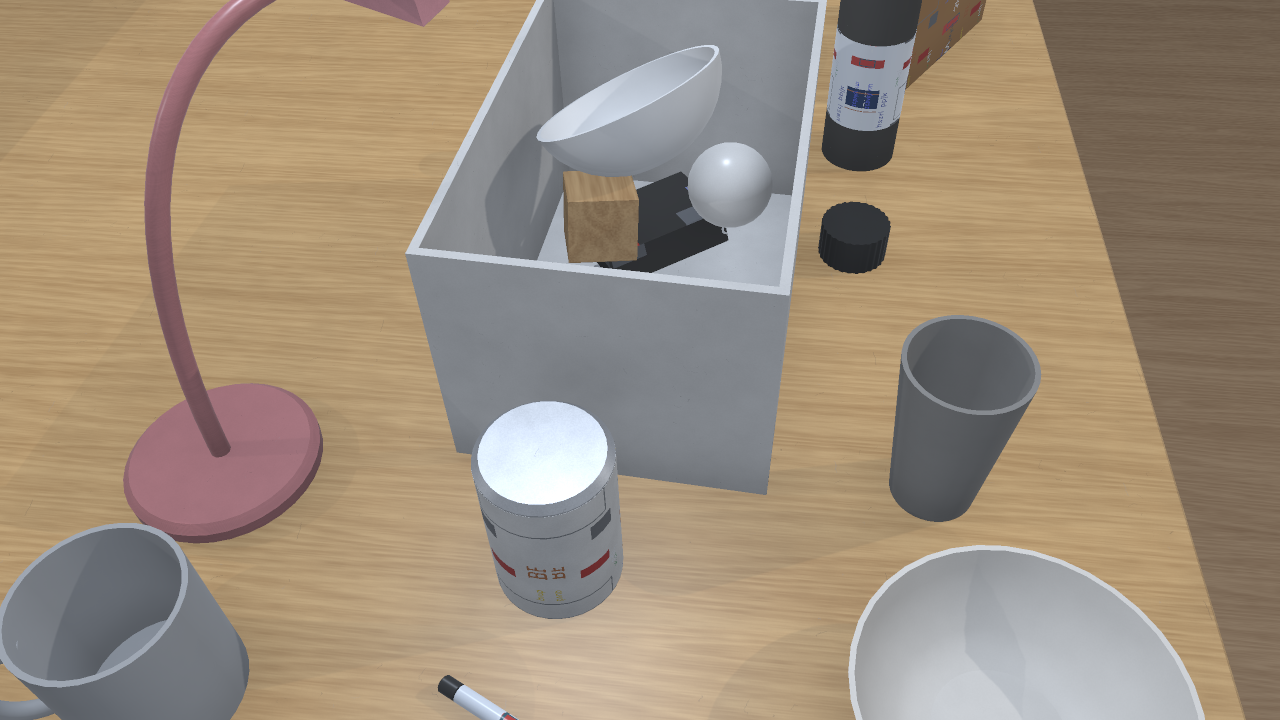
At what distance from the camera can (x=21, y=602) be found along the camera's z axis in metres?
0.49

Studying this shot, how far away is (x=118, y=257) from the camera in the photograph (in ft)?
2.60

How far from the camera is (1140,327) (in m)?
1.92

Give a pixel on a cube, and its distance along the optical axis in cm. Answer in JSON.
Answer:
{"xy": [600, 217], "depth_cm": 65.1}

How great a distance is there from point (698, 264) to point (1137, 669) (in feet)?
1.31

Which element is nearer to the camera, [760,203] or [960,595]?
[960,595]

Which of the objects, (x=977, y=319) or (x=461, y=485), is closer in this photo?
(x=977, y=319)

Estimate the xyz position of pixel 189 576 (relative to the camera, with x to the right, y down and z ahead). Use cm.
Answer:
(-21.8, 10.5, 48.8)

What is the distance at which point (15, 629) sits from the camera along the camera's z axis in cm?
48.2

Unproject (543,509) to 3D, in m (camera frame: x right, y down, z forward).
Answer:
(-0.047, 0.073, 0.490)

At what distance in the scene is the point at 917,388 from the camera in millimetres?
529

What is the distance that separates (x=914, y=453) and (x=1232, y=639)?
4.007 feet

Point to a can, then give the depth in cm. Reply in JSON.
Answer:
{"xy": [550, 507], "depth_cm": 49.0}

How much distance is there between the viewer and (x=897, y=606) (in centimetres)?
52.9

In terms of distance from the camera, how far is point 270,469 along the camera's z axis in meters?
0.62

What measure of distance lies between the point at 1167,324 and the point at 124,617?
189.3 centimetres

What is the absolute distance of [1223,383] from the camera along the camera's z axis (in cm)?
182.1

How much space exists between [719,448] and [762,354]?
0.09 m

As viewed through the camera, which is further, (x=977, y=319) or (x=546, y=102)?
(x=546, y=102)
